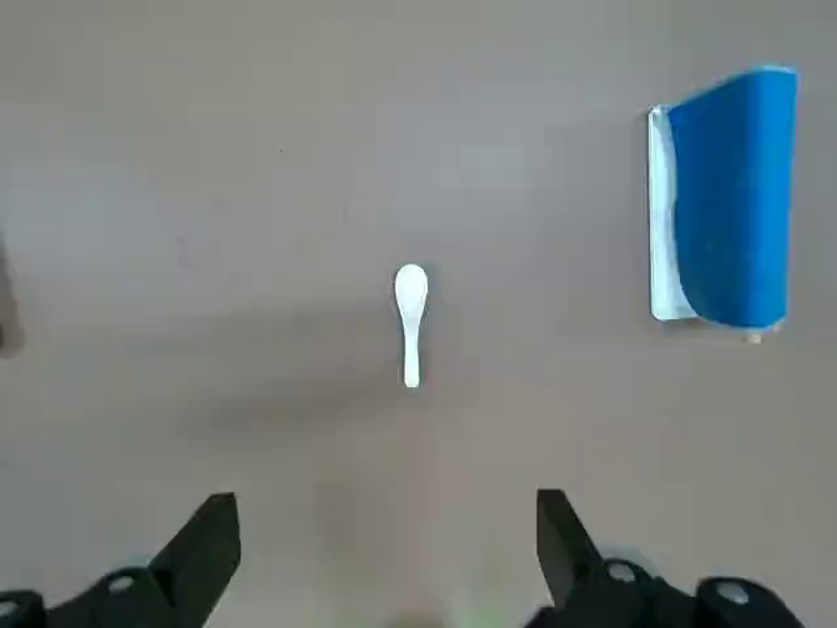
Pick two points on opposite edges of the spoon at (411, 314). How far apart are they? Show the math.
Physical span: about 14.6 cm
Edge pixels: (411, 263), (411, 387)
Span in pixels = 387 - 263 = 124 px
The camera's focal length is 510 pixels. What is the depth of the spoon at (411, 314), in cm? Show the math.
Distance = focal length * physical span / span in pixels = 510 * 14.6 / 124 = 60.0 cm
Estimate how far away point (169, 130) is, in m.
0.554
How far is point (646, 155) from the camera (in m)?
0.556
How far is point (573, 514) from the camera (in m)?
0.121
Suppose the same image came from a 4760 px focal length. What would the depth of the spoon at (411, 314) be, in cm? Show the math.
Distance = focal length * physical span / span in pixels = 4760 * 14.6 / 124 = 560.5 cm
